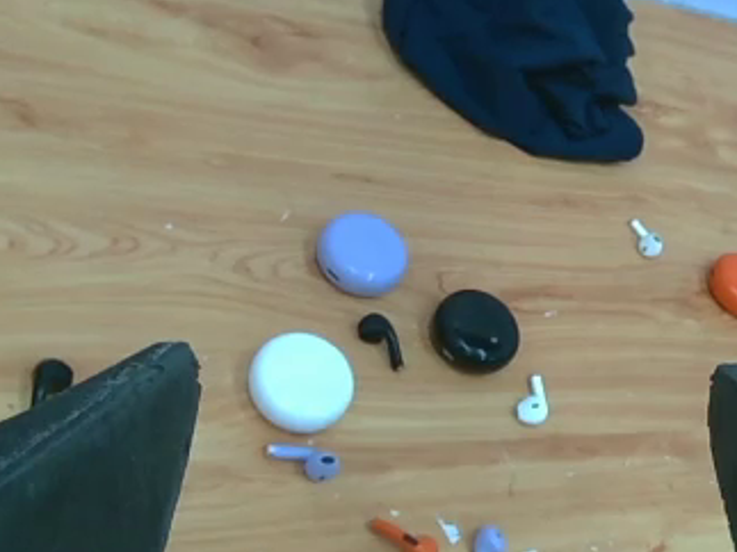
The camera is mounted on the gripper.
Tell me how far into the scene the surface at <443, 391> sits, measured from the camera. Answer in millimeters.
466 millimeters
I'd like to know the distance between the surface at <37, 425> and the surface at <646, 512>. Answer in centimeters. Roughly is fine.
42 centimeters
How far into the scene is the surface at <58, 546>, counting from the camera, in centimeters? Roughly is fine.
11 centimeters
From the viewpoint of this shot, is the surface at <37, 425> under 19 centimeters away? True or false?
True
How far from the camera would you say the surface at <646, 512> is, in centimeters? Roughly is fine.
47 centimeters
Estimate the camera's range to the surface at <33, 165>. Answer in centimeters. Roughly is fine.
46 centimeters
